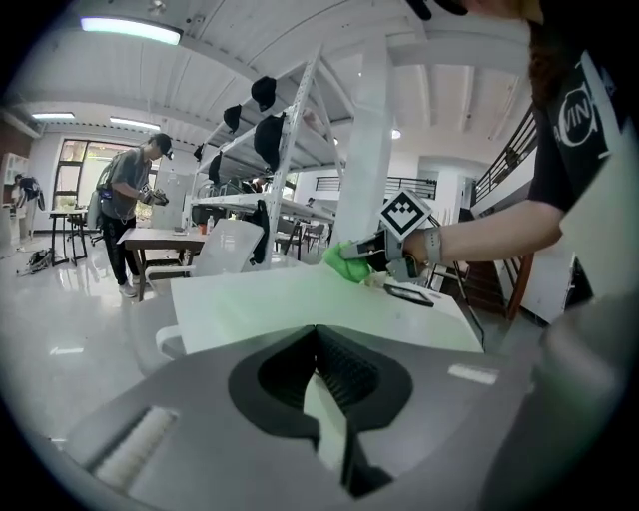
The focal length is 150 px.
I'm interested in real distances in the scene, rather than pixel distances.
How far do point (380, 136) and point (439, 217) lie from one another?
19.422 ft

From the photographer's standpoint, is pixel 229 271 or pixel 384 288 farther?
pixel 229 271

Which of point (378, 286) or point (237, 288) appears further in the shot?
point (378, 286)

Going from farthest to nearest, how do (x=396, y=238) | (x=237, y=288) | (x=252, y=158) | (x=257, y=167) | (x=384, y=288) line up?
(x=257, y=167) > (x=252, y=158) > (x=384, y=288) > (x=237, y=288) > (x=396, y=238)

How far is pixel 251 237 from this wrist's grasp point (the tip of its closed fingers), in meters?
0.552

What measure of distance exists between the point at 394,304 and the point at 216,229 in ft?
3.001

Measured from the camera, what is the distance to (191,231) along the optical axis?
1434 millimetres

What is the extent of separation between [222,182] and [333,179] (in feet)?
22.663

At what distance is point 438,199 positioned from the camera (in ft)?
15.436

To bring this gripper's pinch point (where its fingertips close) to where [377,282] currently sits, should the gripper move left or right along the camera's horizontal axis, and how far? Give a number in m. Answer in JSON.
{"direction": "right", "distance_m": 0.224}

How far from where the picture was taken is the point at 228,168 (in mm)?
1337

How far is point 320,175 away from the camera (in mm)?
7578

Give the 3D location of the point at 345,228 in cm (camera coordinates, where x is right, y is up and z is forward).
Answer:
(18.3, 14.8, 87.5)

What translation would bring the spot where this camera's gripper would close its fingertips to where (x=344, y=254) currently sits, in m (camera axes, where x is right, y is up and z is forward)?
(0.057, 0.051, 0.214)

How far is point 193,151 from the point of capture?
3.089m

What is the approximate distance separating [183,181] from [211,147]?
2.808m

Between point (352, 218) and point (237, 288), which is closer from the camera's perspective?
point (237, 288)

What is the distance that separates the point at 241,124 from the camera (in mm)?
1130

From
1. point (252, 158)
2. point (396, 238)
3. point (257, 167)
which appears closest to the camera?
point (396, 238)

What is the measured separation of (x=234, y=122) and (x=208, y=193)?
97.5 cm

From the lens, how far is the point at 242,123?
1.113m

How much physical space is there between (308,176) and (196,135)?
5344 mm

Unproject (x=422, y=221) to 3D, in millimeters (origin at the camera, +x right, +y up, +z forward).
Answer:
(165, 49, 199)

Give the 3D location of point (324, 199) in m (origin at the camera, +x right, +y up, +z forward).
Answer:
(0.512, 2.787, 7.514)

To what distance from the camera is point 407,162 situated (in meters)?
5.061

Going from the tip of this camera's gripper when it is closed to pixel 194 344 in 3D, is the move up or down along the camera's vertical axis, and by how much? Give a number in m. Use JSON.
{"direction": "down", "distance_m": 0.060}

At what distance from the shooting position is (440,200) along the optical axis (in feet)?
15.290
